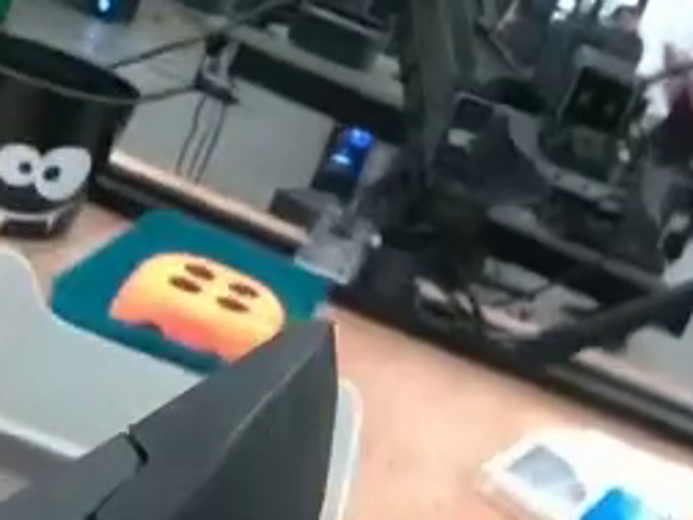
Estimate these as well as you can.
At what distance from the camera does the black cup located at <20, 160> appear in centimetres? -> Its depth is about 56.7 centimeters.
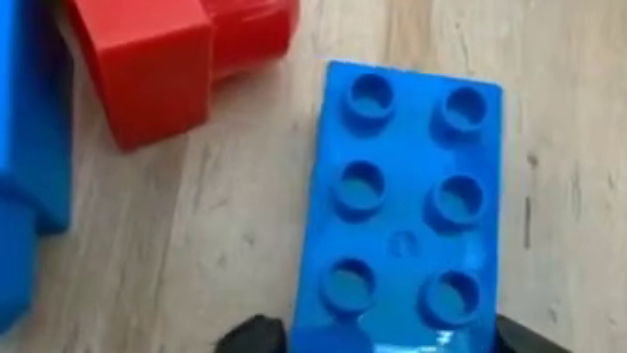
At what distance from the camera does the blue brick located at <401, 261> appear in centimetres? -> Its depth is about 9.8 centimeters.
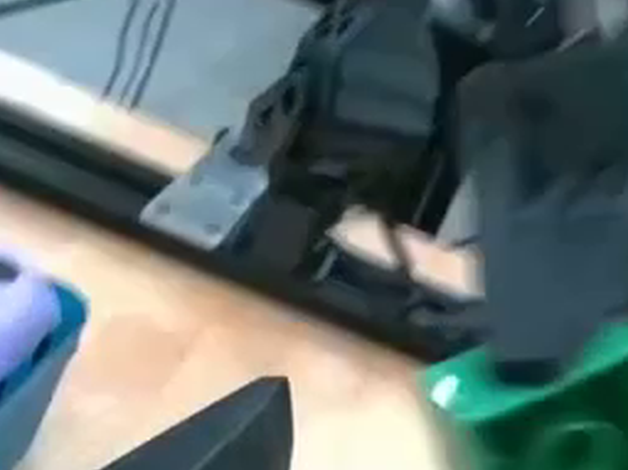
At what distance from the camera does the green brick located at <565, 458> appear in centimetres? -> Its depth is about 11.5 centimeters.
